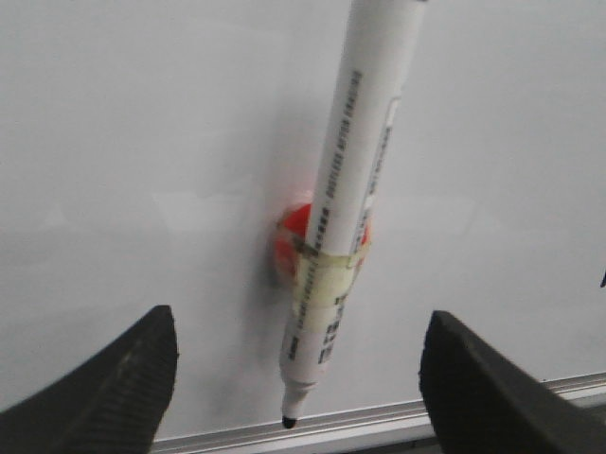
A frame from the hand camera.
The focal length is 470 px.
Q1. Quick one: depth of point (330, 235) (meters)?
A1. About 0.113 m.

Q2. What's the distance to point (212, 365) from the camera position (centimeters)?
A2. Close to 15.5 cm.

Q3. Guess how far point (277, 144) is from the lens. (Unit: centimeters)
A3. About 12.7 cm.

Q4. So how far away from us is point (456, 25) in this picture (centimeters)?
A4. About 12.7 cm from the camera.

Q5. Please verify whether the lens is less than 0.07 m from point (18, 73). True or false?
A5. false

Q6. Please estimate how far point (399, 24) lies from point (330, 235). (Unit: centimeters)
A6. It's about 4.9 cm.

